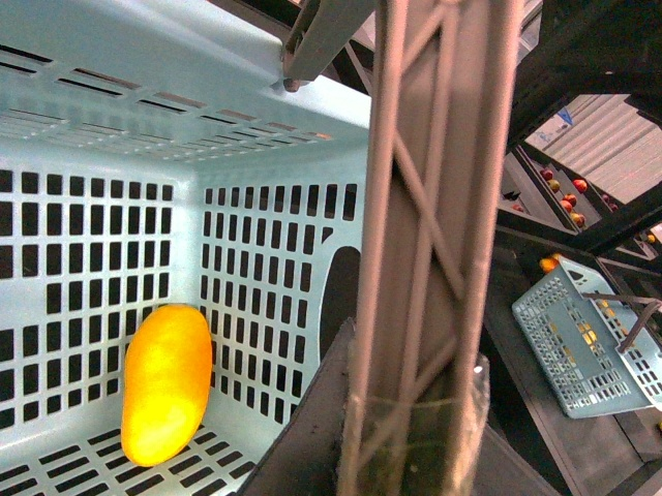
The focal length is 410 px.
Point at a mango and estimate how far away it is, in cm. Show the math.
Pixel: (167, 382)
Opposite edges: (164, 461), (170, 305)
Size in pixels = sqrt((170 - 164)^2 + (461 - 305)^2) = 156 px
Actual size: about 11.1 cm
Distance from the camera = focal length * actual size / size in pixels = 410 * 11.1 / 156 = 29.2 cm
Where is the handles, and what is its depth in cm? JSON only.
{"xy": [322, 39], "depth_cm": 12.0}
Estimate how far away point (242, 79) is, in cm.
14.1
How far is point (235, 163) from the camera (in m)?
0.300
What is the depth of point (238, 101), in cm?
15.8
